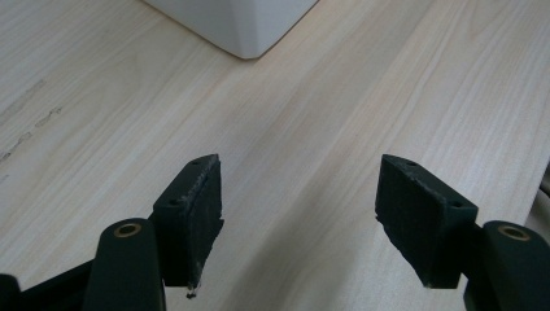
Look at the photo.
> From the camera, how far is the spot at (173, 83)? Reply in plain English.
The camera is 18.6 cm from the spot at (173, 83).
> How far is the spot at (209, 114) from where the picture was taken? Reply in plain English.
Roughly 17.7 cm from the viewpoint.
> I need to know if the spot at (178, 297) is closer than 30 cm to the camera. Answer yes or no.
Yes
